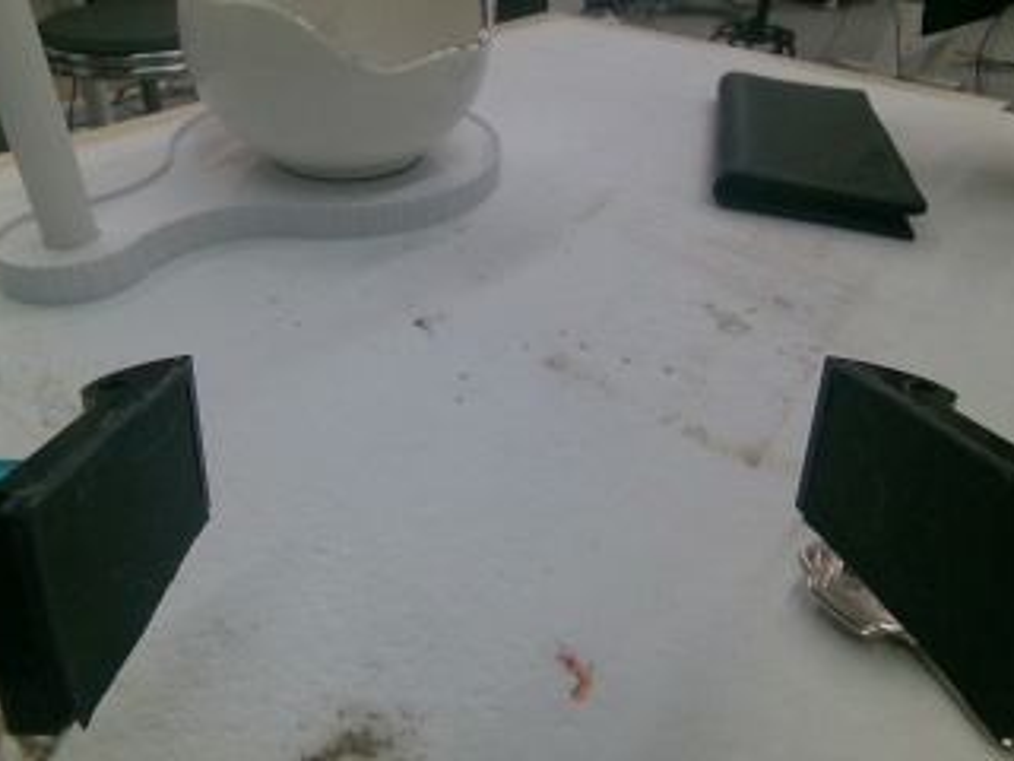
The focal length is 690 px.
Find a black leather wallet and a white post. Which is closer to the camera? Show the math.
Black leather wallet: pixel (812, 166), depth ≈ 33.9 cm
White post: pixel (26, 109), depth ≈ 23.1 cm
Depths: 23.1 < 33.9
Answer: white post
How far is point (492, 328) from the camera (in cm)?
25.1
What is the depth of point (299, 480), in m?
0.191
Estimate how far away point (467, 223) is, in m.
0.316
